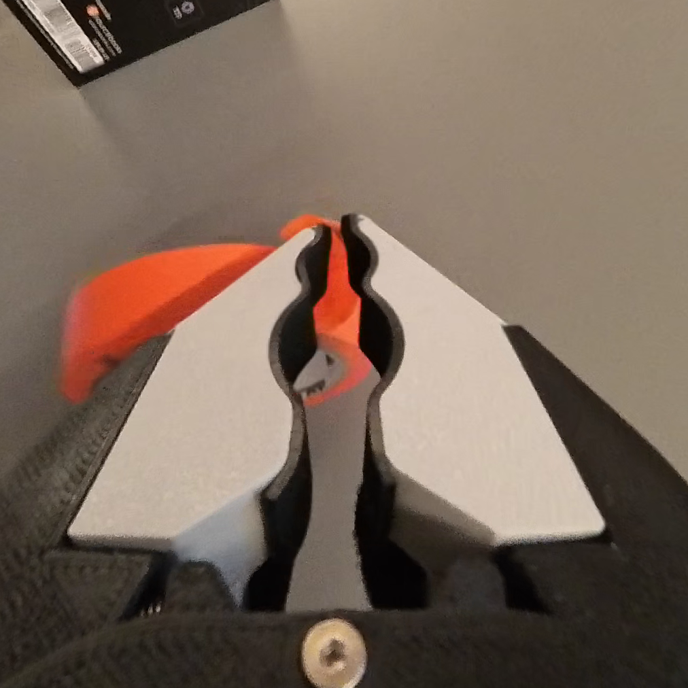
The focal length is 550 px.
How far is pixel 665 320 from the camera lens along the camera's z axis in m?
0.209

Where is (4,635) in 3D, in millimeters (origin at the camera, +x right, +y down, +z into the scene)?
(-34, 29, 60)

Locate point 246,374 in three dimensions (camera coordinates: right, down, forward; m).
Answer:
(-0.015, 0.004, 0.088)

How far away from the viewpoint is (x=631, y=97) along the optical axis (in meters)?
0.240

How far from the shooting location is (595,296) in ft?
0.711

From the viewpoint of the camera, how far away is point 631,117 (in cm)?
23.7

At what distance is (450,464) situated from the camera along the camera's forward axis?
75mm

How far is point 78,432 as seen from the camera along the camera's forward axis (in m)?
0.080

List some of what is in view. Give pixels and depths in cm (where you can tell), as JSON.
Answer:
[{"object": "tape roll", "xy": [143, 300], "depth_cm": 15.9}, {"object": "orange tape", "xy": [337, 300]}]

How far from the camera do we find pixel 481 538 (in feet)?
0.222

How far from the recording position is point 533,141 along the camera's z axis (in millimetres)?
242
